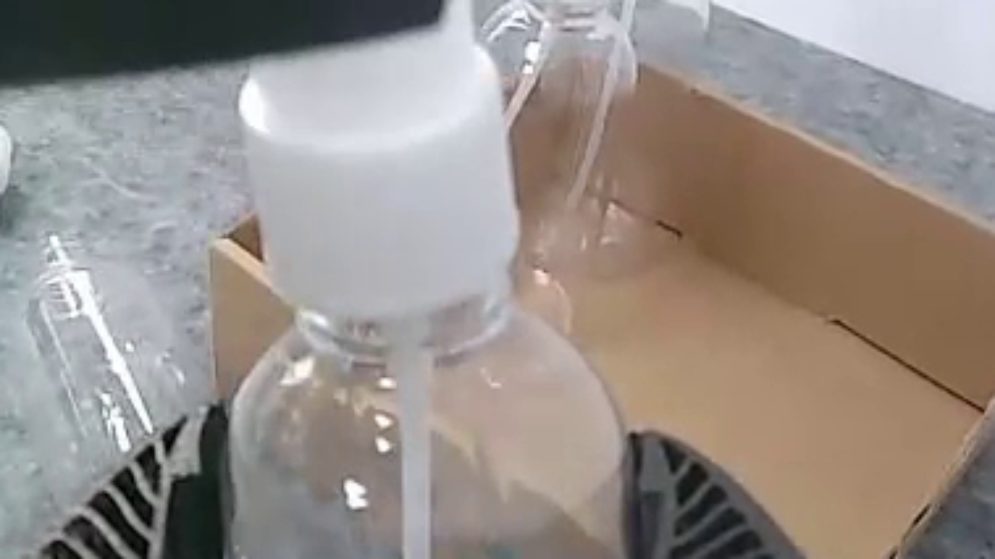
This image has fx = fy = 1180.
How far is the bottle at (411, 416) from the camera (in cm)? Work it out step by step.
Physical size ≈ 4.0 cm
Edge pixels: (232, 429), (609, 403)
Apparent size = sqrt((609 - 232)^2 + (429 - 403)^2) = 378 px
Distance = focal length * physical size / apparent size = 1180 * 4.0 / 378 = 12.5 cm
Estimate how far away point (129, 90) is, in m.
0.410
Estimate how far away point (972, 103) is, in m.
0.458
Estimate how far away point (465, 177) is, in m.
0.107
